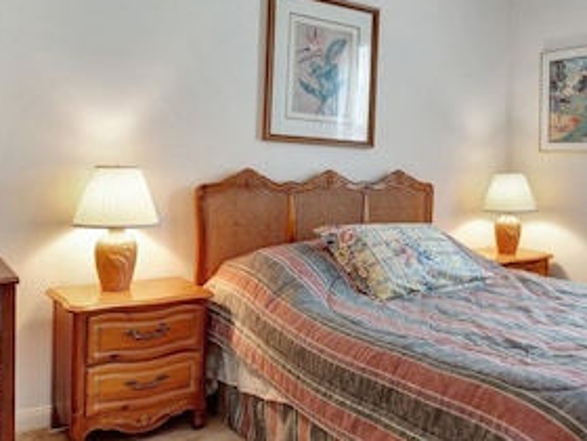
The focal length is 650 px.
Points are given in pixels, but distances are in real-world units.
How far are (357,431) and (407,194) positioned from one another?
212cm

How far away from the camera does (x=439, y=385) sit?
1878 millimetres

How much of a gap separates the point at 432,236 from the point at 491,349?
134cm

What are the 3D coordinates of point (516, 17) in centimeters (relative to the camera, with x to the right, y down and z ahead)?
(159, -144, 441)

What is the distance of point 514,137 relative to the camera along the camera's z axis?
448 centimetres

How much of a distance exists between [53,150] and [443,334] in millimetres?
1880

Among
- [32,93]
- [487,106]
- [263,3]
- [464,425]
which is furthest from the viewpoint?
[487,106]

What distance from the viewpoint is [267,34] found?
3.45 m

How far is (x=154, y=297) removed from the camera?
9.32 ft

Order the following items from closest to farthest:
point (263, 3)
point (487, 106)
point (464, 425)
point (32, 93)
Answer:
point (464, 425) < point (32, 93) < point (263, 3) < point (487, 106)

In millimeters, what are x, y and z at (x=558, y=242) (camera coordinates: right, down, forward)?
(1780, 144, 4200)

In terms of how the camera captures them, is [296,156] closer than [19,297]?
No

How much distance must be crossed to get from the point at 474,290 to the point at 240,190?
129cm

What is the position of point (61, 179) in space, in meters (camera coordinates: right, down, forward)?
(-1.02, -0.19, 3.00)

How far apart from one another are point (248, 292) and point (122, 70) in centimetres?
120

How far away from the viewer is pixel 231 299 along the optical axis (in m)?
2.98

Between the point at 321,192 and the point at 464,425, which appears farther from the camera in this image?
the point at 321,192

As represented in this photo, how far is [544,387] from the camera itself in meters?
1.68

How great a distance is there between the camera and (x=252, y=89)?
3.46 m

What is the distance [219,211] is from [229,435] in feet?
3.52

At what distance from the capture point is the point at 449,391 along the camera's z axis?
1.84 m

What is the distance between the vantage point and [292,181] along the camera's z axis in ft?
11.9
